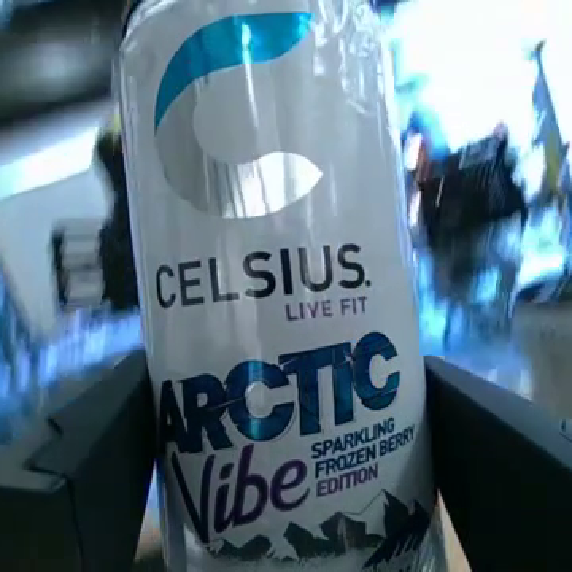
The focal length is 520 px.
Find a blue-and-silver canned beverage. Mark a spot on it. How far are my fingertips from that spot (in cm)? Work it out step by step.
Where the fingertips would meet: at (301, 373), depth ≈ 10.9 cm
Blue-and-silver canned beverage: at (270, 239), depth ≈ 8.0 cm
Ahead = object depth − fingertip depth = 8.0 − 10.9 = -2.9 cm
Right of the fingertips ≈ -0.8 cm
Down from the fingertips ≈ -2.6 cm
Straight-line distance = √(ahead² + right² + down²) = √((-2.9)² + (-0.8)² + (-2.6)²) = 4.0 cm
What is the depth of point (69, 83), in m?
3.24
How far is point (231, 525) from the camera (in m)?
0.08
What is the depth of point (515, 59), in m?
2.73
